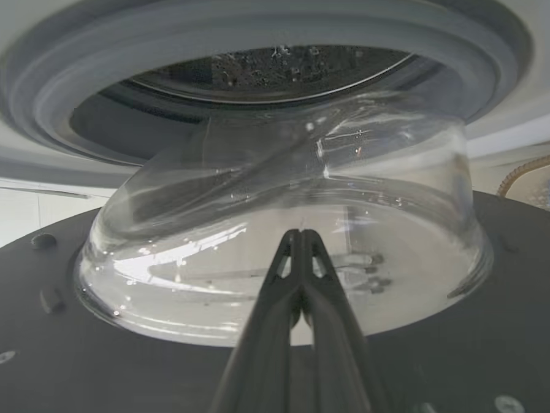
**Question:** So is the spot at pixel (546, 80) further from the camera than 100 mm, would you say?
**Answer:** Yes.

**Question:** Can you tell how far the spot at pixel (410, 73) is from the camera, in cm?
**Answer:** Depth: 24.2 cm.

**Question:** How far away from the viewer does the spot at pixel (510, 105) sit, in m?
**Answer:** It's 0.206 m away.

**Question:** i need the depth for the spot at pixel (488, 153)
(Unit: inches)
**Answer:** Maybe 11.9 in.

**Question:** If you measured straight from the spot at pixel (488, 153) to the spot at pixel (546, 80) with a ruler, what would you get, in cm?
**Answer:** They're about 14.8 cm apart.

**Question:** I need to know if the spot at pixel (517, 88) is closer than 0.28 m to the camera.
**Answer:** Yes.

